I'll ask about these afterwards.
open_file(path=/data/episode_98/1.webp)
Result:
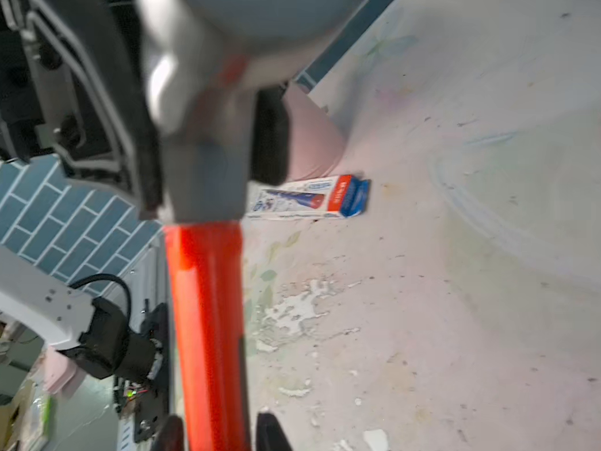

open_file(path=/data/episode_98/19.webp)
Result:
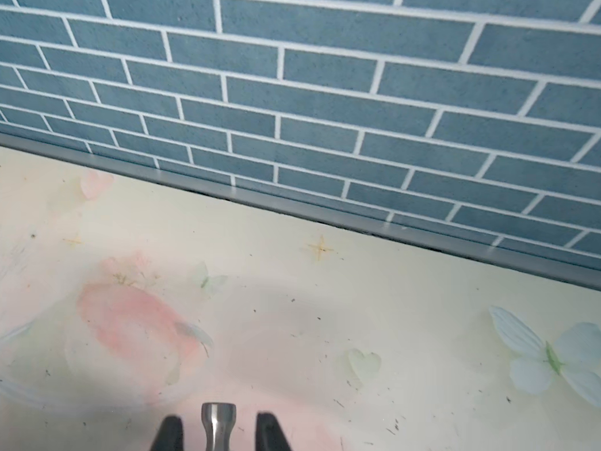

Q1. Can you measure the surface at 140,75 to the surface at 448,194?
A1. About 15.2 in

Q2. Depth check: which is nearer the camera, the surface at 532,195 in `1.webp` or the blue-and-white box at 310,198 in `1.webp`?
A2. The surface at 532,195 in `1.webp`

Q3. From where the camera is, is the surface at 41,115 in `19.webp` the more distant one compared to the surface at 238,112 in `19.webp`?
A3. Yes

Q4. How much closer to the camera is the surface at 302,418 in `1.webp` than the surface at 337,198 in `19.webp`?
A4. 6.4 in

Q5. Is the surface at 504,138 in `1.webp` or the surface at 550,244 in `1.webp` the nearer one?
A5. The surface at 550,244 in `1.webp`

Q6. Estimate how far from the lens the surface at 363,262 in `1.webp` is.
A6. About 16.8 in

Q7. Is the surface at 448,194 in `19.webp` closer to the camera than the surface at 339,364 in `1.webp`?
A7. No

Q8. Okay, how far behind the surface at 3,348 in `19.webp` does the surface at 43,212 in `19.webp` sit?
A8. About 3.7 in

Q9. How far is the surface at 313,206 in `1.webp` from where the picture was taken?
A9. About 19.4 in

